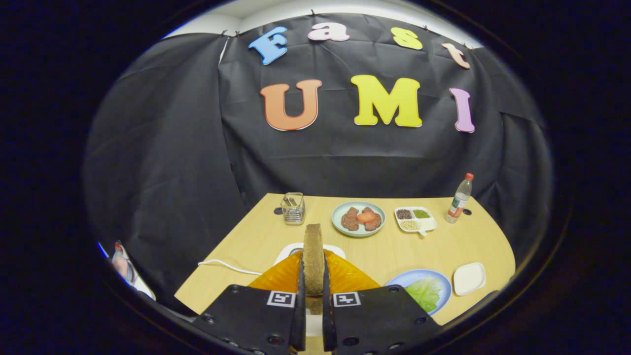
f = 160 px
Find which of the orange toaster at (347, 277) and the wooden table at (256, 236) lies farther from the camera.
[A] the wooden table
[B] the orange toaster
A
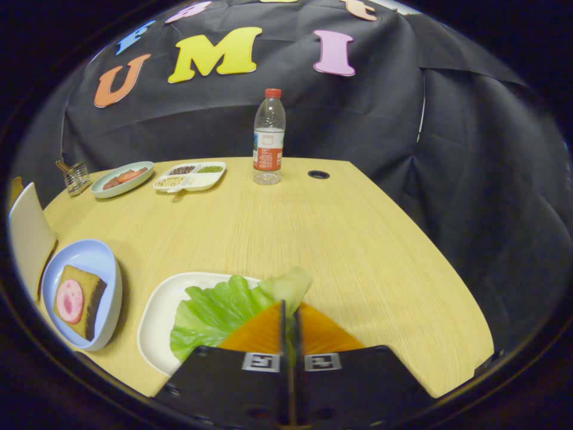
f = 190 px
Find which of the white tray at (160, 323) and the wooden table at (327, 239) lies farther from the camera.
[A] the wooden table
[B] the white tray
A
